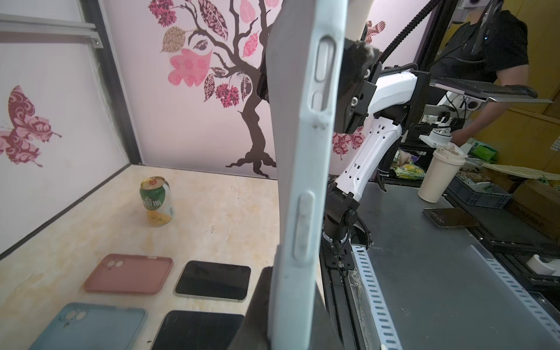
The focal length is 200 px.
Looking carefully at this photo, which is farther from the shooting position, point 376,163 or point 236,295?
point 376,163

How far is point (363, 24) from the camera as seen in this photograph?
16.6cm

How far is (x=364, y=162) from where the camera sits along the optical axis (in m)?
0.465

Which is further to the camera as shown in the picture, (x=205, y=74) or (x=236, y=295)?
(x=205, y=74)

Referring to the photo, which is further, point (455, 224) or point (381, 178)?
point (381, 178)

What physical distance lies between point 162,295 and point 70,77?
2.197 ft

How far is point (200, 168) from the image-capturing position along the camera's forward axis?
33.91 inches

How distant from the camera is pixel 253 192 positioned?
69.9 centimetres

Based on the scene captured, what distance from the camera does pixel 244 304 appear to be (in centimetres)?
39.6

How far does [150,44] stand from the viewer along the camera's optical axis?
0.658m

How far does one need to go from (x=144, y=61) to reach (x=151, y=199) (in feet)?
1.599

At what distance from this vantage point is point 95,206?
57.3cm

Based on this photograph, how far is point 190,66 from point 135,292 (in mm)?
634

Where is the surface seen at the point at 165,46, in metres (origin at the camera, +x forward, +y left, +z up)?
(0.660, 0.392, 0.381)

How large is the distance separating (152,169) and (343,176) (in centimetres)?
71.2

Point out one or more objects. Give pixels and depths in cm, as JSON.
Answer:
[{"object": "can", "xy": [156, 201], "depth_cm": 49.8}]

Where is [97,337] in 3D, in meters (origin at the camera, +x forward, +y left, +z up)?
(0.329, 0.310, -0.268)

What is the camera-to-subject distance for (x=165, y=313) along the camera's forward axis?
1.215 feet
